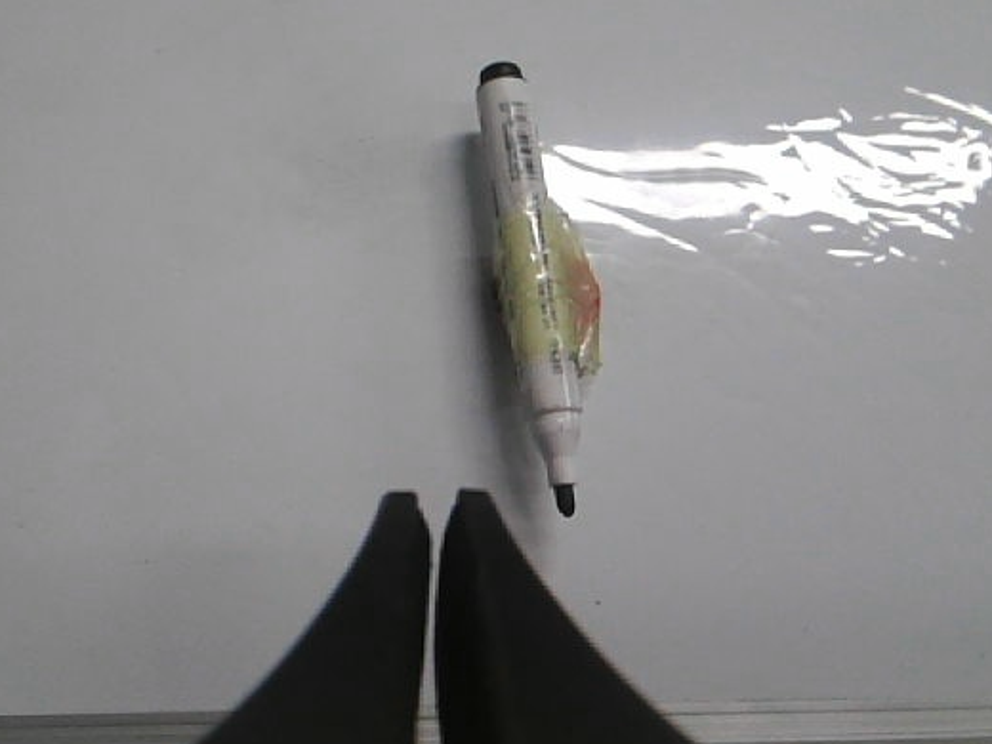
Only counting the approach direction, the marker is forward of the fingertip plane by 0.14 m.
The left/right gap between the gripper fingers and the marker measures 0.03 m to the right.
